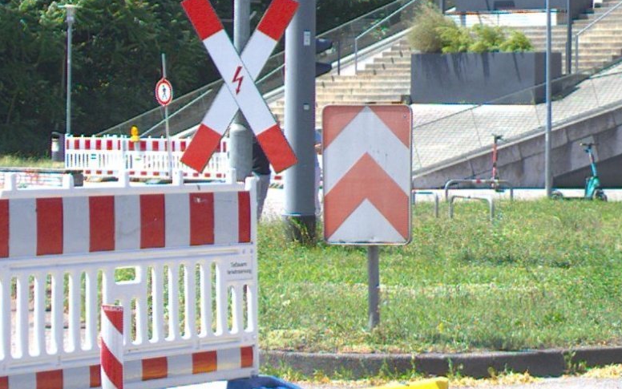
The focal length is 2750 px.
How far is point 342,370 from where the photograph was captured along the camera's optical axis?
48.1 feet

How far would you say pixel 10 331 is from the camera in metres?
17.6

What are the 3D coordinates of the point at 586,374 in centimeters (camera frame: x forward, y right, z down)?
(1481, 148, 96)

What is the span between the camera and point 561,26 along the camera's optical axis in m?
71.8

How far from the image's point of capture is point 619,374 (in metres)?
15.0

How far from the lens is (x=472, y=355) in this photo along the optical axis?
584 inches

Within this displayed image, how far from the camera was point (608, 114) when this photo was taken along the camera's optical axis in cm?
6352

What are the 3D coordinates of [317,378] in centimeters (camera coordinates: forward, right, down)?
(1368, 4, 91)

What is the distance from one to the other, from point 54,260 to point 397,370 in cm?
332

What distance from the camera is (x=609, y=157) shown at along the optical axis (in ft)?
200

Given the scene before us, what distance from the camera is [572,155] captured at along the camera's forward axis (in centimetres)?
6072

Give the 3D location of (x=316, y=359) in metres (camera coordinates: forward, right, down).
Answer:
(13.77, 0.03, 0.82)

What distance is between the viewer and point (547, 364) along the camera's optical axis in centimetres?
1485
